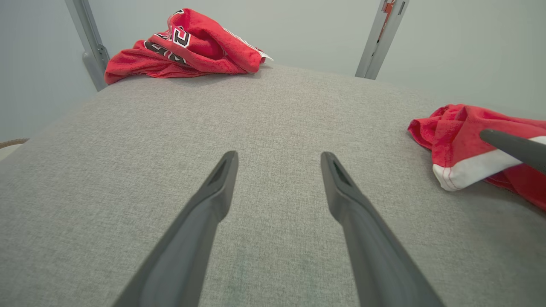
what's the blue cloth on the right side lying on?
the cloth on the right is actually red with a white part, and it's lying on a grey surface.
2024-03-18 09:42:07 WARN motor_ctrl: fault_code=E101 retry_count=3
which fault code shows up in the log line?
the fault code in the log line is E101.
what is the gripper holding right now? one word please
nothing
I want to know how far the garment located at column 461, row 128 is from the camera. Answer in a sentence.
The image puts the garment located at column 461, row 128 at a depth of 19.7 cm.
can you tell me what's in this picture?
two gripper fingers reach over a grey fabric-like surface with a crumpled red cloth at the back and another red and white one on the right.
